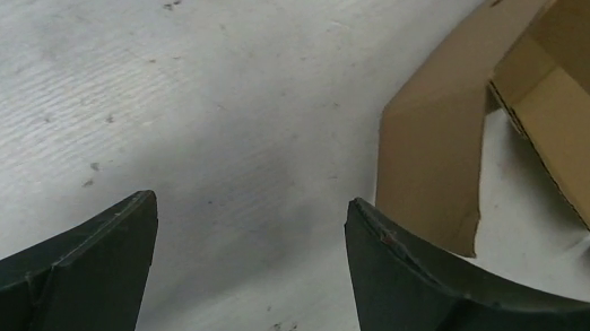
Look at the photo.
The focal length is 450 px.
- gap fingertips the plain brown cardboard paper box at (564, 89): 0.186 m
